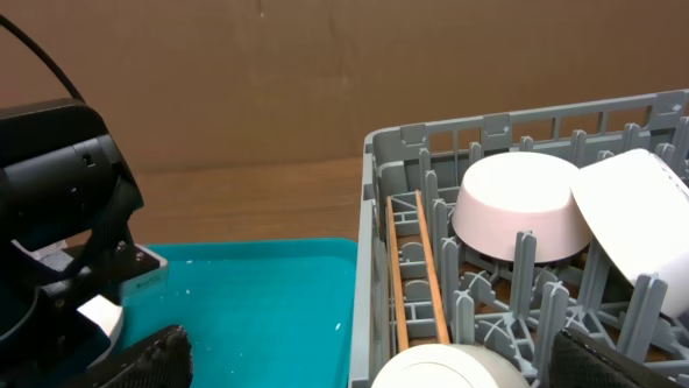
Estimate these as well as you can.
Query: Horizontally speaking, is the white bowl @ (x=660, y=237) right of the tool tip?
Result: Yes
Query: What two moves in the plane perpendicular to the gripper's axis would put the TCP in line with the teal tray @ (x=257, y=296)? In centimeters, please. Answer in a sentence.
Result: Shift 11 cm left and 16 cm down.
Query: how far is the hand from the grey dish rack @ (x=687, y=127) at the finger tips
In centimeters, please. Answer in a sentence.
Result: It's 45 cm.
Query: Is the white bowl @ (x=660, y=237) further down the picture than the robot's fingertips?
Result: No.
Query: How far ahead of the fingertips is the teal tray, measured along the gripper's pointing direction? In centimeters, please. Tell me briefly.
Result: Estimated 23 cm.
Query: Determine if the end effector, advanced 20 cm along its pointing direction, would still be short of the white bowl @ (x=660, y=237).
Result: No
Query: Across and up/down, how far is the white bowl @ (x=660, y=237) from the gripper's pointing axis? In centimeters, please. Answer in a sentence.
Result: You'd move 17 cm right and 3 cm down.
